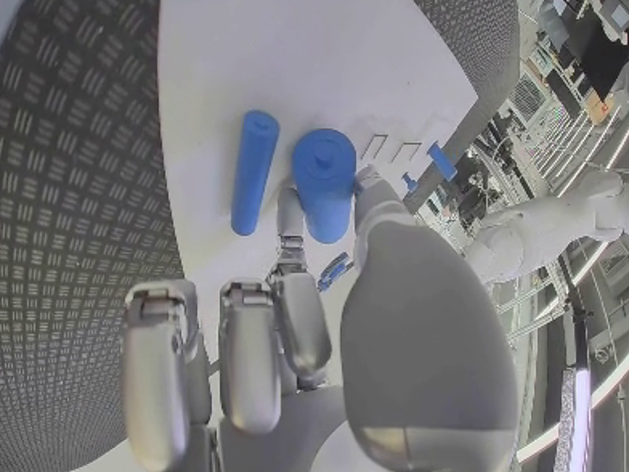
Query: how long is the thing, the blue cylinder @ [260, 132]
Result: 49 millimeters.
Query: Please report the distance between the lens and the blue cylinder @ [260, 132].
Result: 71 millimeters.
